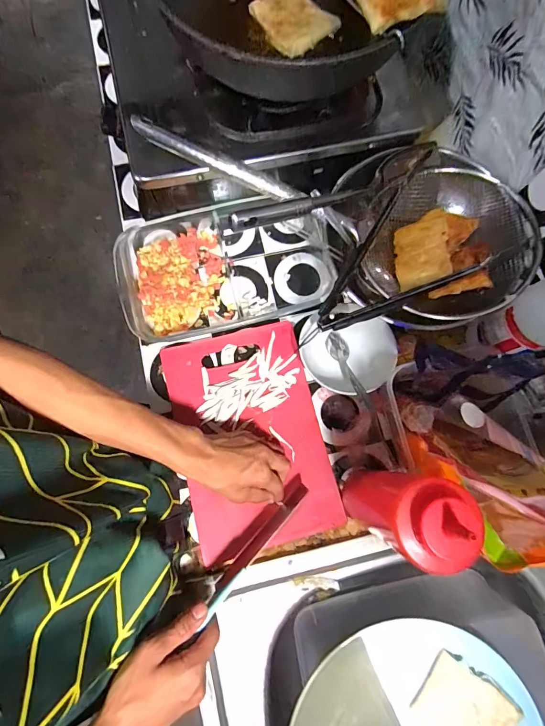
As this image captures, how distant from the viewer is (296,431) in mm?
497

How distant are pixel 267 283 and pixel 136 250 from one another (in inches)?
7.63

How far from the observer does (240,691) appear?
423 mm

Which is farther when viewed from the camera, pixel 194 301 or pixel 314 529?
pixel 194 301

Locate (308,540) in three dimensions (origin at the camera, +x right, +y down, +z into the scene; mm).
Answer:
(44, 221, 460)

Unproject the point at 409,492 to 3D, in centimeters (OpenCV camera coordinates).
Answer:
(10.7, 10.0, 28.7)

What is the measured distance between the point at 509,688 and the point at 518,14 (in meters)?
0.718

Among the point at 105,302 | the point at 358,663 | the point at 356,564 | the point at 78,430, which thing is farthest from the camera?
the point at 105,302

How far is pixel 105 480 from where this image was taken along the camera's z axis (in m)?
0.344

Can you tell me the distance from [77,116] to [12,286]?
2.546ft

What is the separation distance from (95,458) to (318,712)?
0.347m

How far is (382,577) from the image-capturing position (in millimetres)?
536

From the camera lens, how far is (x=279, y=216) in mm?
402

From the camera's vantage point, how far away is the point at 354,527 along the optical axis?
0.461 metres

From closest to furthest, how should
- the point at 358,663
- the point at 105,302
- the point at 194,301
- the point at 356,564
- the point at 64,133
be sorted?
the point at 358,663
the point at 356,564
the point at 194,301
the point at 105,302
the point at 64,133

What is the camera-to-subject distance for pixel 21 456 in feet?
0.901

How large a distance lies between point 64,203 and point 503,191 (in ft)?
4.747

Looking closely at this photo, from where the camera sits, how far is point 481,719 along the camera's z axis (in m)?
0.371

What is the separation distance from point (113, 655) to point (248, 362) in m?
0.331

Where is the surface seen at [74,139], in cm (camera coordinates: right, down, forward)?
(-80.4, -90.7, 150.0)

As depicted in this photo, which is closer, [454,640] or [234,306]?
[454,640]

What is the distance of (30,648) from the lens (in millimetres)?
255
